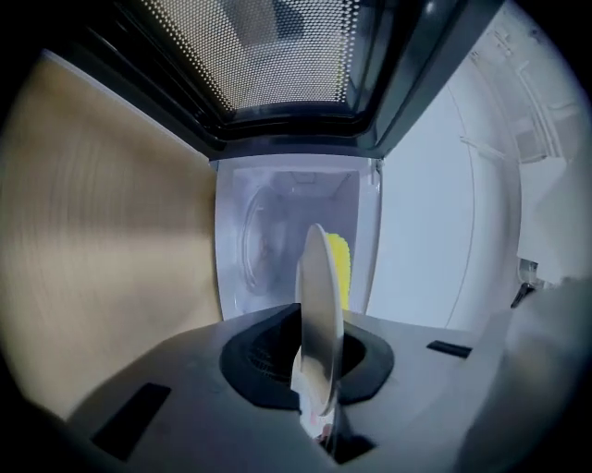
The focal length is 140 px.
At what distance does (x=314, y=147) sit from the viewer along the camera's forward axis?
0.137 m

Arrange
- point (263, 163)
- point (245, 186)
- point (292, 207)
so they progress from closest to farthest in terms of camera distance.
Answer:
point (263, 163)
point (245, 186)
point (292, 207)

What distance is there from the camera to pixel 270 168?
0.585 ft

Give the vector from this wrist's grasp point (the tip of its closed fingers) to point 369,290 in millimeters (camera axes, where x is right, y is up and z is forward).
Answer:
(87, -21, 58)

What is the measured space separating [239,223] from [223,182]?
66mm

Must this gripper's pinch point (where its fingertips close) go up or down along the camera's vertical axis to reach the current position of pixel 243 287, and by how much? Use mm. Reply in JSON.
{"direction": "down", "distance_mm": 39}

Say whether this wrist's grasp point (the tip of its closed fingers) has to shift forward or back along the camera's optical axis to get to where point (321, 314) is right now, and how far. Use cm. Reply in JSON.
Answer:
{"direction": "back", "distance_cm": 3.1}

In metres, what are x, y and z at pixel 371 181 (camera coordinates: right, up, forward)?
(0.090, 0.066, 0.154)

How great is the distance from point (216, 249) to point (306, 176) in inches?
9.36

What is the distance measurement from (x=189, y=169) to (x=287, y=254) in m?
0.329

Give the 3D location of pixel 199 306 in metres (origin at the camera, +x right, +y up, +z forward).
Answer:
(-0.152, -0.110, 0.176)

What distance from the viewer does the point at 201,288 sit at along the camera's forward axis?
182mm

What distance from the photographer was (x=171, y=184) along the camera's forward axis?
0.123 meters

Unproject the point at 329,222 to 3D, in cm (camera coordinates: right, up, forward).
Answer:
(9.3, 3.8, 40.1)

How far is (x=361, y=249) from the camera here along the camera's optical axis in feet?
0.541

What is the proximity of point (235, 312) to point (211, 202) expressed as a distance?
186 millimetres

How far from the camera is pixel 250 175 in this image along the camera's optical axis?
20.0cm

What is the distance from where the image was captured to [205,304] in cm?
19.0

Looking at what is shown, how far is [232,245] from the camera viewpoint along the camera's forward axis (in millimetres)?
197

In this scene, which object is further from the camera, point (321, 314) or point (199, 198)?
point (199, 198)

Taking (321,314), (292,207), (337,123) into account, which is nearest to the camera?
(321,314)

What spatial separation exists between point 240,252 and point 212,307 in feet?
0.370

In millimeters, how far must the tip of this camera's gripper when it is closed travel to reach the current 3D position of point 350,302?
97

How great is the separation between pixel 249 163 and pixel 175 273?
0.565 feet

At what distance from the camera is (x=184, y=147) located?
0.127 m

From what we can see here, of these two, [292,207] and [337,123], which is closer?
[337,123]

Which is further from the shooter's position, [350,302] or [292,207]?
[292,207]
